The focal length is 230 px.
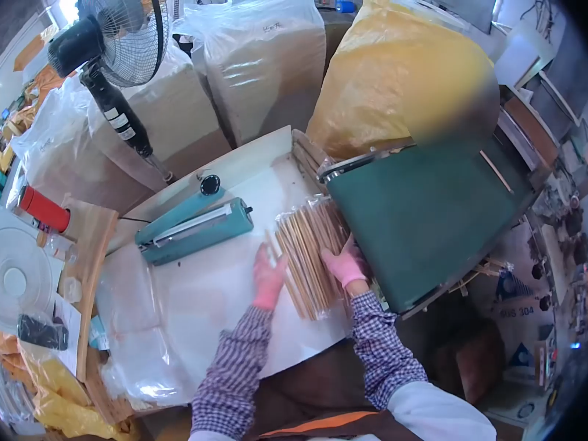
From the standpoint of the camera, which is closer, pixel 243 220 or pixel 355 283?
pixel 355 283

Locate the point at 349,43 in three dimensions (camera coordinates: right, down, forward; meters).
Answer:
(0.151, -0.449, 0.438)

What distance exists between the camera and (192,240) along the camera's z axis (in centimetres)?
52.5

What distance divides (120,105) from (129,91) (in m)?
0.299

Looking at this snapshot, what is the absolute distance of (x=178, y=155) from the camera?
0.867 metres

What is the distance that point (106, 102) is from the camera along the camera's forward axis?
342 millimetres

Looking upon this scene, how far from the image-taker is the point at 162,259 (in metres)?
0.535

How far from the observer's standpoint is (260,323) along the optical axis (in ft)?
1.277

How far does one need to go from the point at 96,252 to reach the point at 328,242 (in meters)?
0.582

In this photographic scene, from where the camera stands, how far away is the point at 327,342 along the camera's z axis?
18.37 inches

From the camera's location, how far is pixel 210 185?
0.430m

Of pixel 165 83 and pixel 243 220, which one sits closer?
pixel 243 220

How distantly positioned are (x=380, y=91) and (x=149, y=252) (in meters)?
0.722

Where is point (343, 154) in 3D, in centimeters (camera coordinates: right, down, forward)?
(14.8, -19.5, 64.3)

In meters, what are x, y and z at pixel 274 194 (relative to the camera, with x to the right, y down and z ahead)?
(-0.054, -0.070, 0.616)

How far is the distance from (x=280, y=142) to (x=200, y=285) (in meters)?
0.425

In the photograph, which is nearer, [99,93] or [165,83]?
[99,93]

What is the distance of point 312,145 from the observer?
570mm

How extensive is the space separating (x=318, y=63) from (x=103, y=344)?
1.264 m

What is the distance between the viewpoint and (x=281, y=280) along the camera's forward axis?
17.90 inches

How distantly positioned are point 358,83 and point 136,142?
2.038 ft
